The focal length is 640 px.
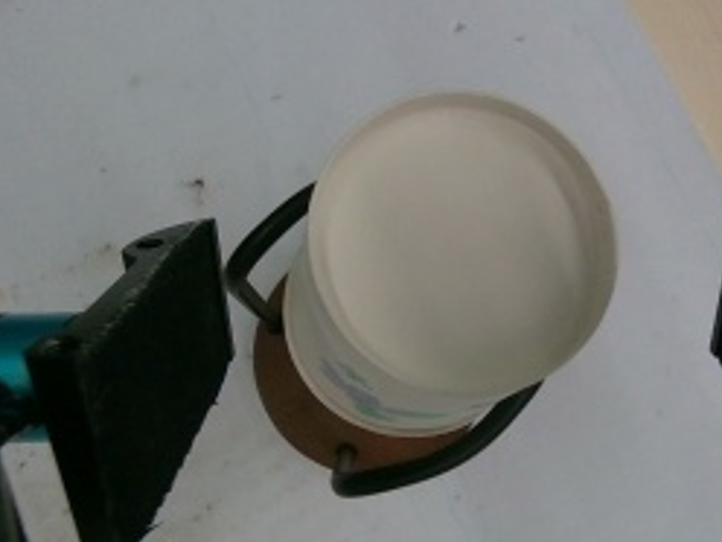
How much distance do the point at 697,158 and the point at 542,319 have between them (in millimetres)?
261

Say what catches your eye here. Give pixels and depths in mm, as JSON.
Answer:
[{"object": "top cup", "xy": [461, 249], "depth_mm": 114}]

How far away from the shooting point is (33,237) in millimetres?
301

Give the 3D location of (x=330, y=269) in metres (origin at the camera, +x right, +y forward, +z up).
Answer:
(-0.005, 0.112, 0.000)

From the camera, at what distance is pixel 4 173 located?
30.6 centimetres

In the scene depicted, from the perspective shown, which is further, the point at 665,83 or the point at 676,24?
the point at 676,24

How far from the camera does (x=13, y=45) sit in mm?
319

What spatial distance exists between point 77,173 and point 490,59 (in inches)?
8.23

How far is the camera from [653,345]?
29.7 centimetres

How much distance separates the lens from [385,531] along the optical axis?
27.7 centimetres

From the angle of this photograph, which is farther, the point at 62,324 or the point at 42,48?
the point at 42,48

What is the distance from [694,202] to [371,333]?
0.27 metres

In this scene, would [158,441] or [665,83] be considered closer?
[158,441]

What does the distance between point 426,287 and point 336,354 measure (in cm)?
2.4

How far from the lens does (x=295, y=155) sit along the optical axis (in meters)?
0.31

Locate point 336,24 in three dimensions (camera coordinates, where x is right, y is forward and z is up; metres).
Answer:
(-0.012, 0.327, 0.125)

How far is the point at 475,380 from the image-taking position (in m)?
0.11

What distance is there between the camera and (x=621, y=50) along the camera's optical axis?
0.33 meters
